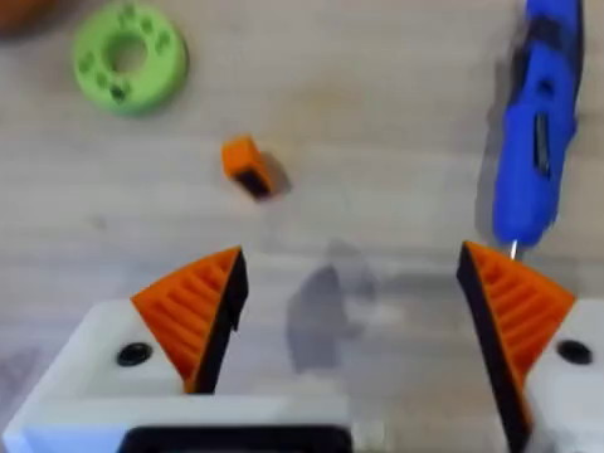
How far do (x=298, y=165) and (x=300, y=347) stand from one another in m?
0.149

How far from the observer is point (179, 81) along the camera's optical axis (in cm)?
39.5

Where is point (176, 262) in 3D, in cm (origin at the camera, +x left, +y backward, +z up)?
(10.1, -38.8, -2.9)

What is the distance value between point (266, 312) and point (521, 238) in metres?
0.206

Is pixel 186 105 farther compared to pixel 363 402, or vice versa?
pixel 186 105

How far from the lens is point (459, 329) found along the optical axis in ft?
1.176

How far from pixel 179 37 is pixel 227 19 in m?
0.045

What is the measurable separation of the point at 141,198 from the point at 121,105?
0.076 metres

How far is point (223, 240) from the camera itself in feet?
1.267

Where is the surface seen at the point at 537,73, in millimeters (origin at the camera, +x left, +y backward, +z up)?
(-181, -335, 118)

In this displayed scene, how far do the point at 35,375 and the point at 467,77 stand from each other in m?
0.429

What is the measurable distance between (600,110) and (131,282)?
0.416m

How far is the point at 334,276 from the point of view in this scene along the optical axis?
374 millimetres

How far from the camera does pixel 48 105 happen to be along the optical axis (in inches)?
16.26

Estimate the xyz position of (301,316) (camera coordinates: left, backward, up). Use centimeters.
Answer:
(0.0, -37.3, -7.2)

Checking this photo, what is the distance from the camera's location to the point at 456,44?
38.1 cm

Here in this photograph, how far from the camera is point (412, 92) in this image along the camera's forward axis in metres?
0.382

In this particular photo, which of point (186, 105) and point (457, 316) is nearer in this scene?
point (457, 316)

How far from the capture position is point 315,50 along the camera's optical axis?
0.394m

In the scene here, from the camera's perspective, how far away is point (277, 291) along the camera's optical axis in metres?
0.377
